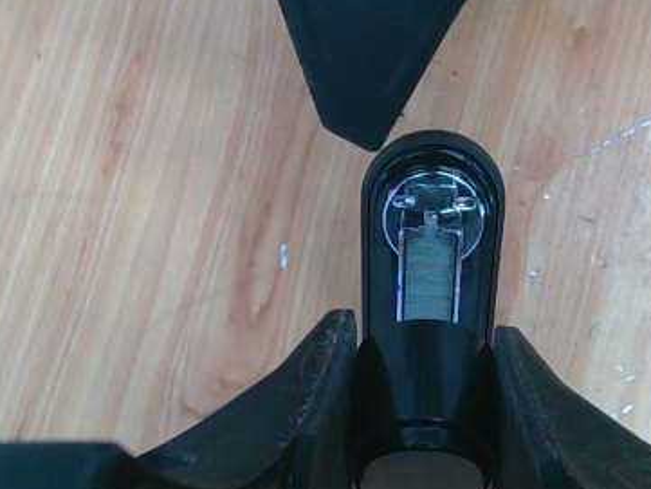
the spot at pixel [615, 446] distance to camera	3 inches
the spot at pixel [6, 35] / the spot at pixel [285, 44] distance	5 inches
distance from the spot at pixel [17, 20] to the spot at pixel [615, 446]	13 inches
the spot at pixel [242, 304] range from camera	11 inches
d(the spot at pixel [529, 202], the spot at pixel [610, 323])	2 inches
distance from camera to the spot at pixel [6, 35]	13 inches
